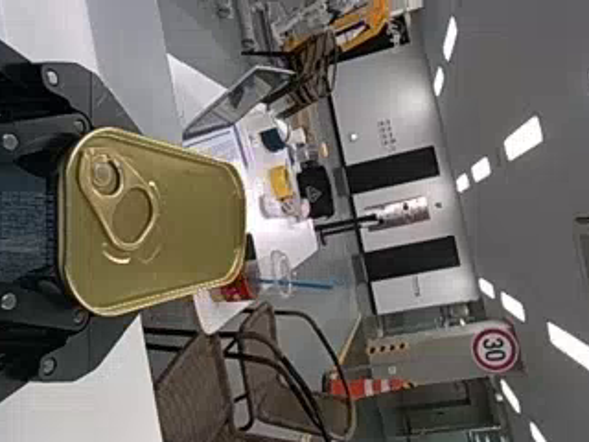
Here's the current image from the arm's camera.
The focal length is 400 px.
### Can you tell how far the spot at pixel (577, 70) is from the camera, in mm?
3017 mm.

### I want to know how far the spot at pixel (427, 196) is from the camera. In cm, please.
836 cm.

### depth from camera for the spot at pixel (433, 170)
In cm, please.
833 cm.

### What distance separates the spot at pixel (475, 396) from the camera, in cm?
802 cm.

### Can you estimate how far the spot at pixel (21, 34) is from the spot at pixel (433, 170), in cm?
862 cm.

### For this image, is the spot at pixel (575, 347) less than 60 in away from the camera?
No.

